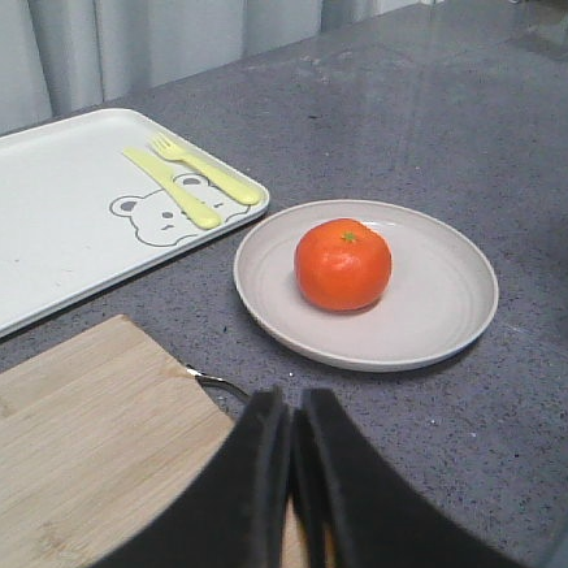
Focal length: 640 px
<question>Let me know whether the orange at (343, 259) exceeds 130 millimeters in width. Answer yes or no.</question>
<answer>no</answer>
